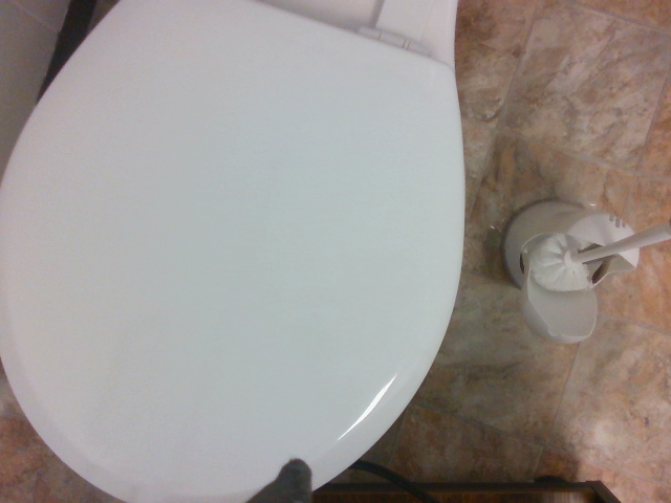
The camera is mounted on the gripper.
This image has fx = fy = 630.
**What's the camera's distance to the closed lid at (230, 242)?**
Its depth is about 41.6 cm.

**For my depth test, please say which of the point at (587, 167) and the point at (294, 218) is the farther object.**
It's the point at (587, 167).

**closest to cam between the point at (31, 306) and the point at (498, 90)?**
Pretty sure it's the point at (31, 306).

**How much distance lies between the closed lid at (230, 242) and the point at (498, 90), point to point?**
Straight line: 54.2 cm.

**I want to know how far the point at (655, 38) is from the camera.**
Around 83.0 cm.

